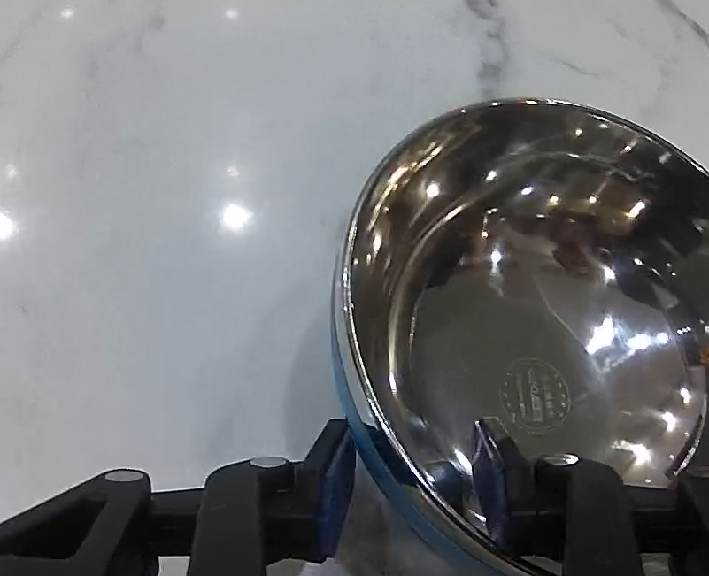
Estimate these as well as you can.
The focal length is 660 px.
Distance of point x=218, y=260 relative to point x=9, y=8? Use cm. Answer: 16
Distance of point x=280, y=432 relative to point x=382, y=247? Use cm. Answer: 6
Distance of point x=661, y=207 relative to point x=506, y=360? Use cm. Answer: 6
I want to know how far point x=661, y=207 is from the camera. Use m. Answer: 0.17
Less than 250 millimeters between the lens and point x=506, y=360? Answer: Yes
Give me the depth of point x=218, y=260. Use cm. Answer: 20
